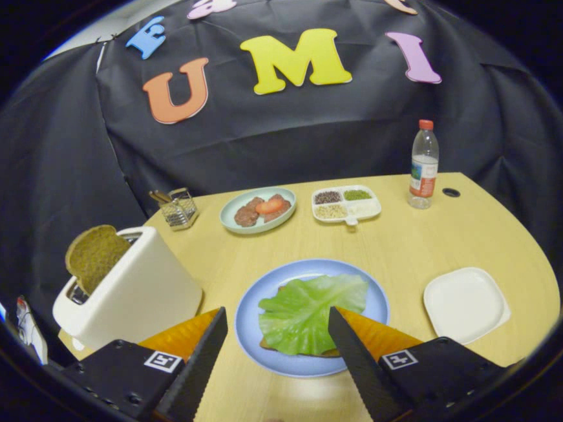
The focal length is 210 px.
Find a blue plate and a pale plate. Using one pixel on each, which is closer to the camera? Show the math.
Blue plate: pixel (296, 366), depth ≈ 18.1 cm
Pale plate: pixel (265, 192), depth ≈ 59.9 cm
Depths: 18.1 < 59.9
Closer to the camera: blue plate
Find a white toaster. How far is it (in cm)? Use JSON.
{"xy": [144, 298], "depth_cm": 18.8}
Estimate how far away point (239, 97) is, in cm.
61.3
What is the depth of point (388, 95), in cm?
52.8
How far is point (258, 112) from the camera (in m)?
0.643
